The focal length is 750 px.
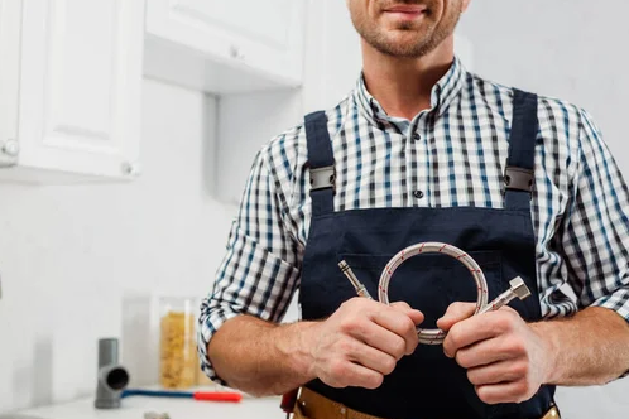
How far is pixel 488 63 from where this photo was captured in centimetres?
307

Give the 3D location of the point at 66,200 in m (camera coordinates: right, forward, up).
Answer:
(-0.67, 2.01, 0.03)

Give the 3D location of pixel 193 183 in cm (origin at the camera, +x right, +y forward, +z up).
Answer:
(-39, 244, 8)

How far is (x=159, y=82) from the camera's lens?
2.31 m

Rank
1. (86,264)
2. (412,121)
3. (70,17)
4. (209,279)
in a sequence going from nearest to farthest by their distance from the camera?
(412,121), (70,17), (86,264), (209,279)

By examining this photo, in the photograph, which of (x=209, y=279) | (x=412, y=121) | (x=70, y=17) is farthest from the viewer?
(x=209, y=279)

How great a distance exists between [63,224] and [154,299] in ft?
1.27

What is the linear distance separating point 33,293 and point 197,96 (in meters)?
0.86

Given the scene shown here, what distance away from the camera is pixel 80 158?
1.63m

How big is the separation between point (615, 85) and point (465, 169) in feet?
6.16

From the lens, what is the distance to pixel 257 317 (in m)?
1.22

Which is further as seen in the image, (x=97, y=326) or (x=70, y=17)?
(x=97, y=326)

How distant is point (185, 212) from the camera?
241 cm

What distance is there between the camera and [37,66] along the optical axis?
60.5 inches

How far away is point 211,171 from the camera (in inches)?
98.9

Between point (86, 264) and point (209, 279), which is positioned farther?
point (209, 279)

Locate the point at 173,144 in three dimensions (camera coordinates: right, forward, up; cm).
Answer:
(-44, 237, 21)

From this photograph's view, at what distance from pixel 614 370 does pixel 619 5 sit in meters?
2.12

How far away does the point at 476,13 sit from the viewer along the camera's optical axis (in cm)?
312

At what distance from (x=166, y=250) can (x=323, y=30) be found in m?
0.85

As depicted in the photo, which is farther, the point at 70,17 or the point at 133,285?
the point at 133,285

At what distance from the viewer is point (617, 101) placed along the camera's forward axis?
2752mm

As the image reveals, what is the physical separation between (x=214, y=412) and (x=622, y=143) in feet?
5.74
